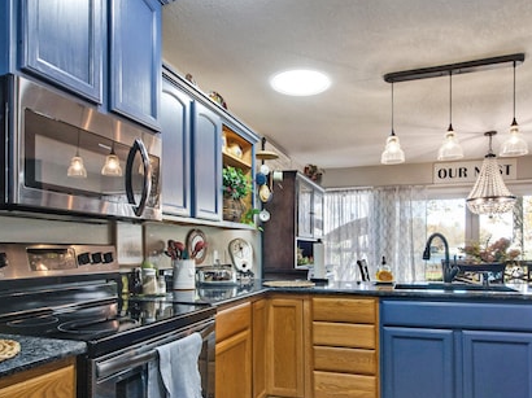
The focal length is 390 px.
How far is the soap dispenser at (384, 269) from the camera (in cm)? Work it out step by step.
Endpoints: (384, 255), (384, 284)
True size ≈ 21.3 cm
Size in pixels = 284 − 255 = 29 px
Distance from the camera = focal length × true size / size in pixels = 390 × 21.3 / 29 = 286.4 cm
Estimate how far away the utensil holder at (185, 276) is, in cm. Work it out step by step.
Endpoints: (184, 259), (184, 290)
True size ≈ 18.6 cm
Size in pixels = 290 − 259 = 31 px
Distance from the camera = focal length × true size / size in pixels = 390 × 18.6 / 31 = 234.0 cm
